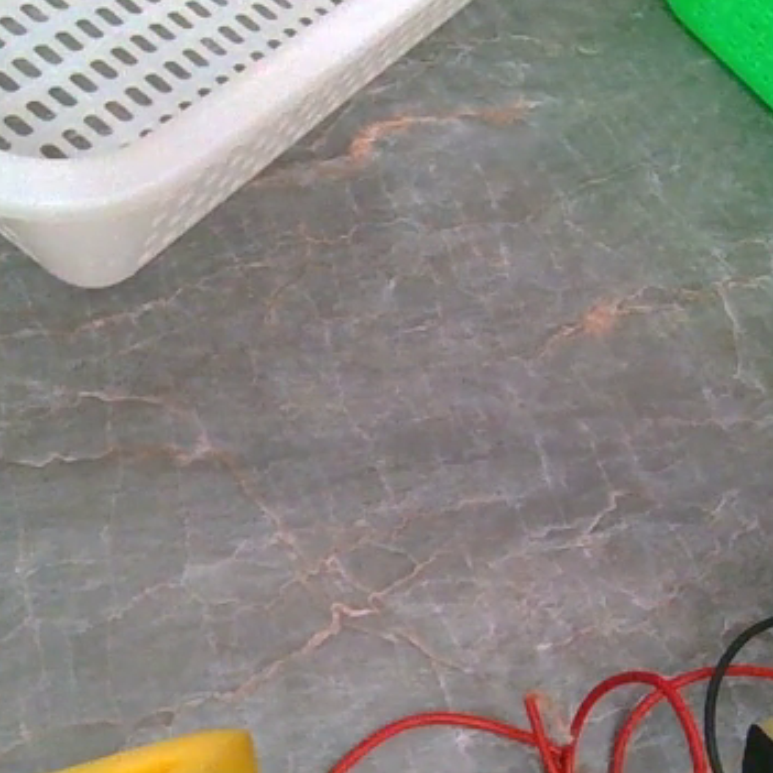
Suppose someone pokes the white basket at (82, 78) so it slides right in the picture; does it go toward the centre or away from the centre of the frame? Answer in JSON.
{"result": "toward the centre"}
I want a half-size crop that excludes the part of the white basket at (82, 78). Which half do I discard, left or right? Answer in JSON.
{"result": "left"}
